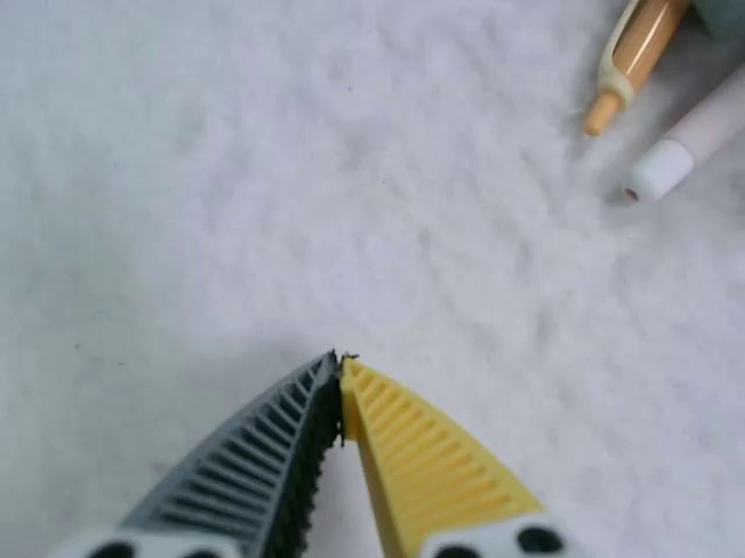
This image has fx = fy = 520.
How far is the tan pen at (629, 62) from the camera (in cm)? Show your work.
Physical size ~ 1.6 cm
Edge pixels: (606, 48), (649, 74)
Size in pixels = sqrt((649 - 606)**2 + (74 - 48)**2) = 50 px
Distance = focal length * physical size / size in pixels = 520 * 1.6 / 50 = 16.6 cm
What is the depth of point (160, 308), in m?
0.19
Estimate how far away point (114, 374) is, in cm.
18.9
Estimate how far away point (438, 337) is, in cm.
17.2
